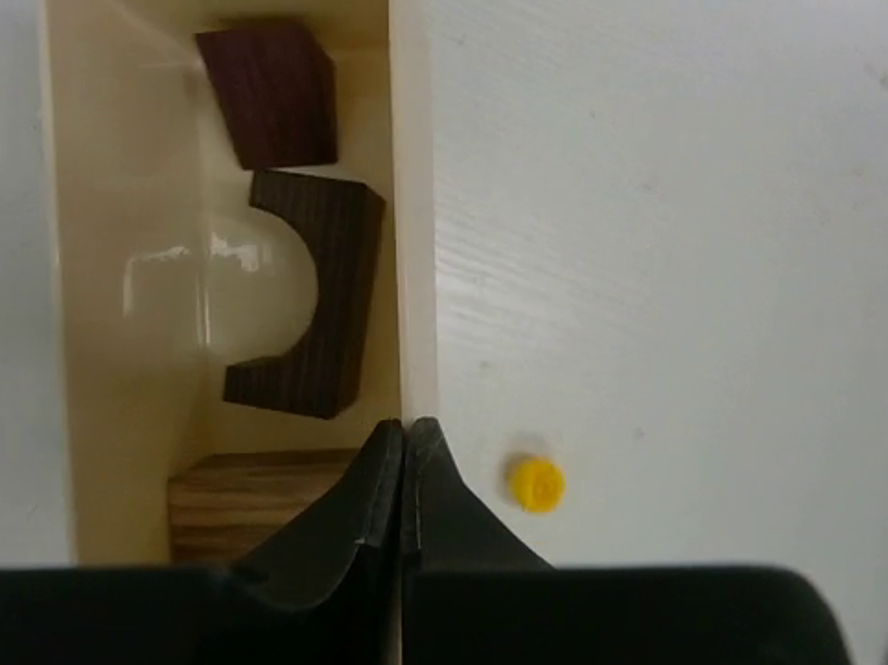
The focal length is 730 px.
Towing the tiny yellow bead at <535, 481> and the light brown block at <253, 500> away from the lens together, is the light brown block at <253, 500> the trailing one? yes
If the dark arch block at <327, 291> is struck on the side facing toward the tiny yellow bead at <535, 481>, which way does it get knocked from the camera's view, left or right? left
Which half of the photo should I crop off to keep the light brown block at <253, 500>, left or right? right
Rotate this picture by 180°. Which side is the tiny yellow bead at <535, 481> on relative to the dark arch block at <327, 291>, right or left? left
